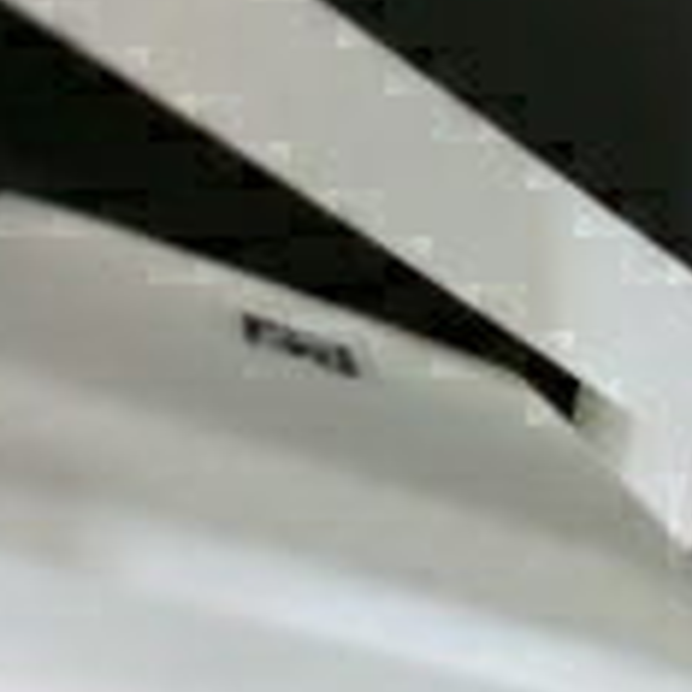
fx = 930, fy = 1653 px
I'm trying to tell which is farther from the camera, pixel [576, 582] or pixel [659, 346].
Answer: pixel [659, 346]
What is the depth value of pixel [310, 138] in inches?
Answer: 6.9 inches
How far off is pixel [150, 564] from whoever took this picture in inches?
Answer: 3.6 inches
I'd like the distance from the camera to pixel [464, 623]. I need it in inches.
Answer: 3.7 inches
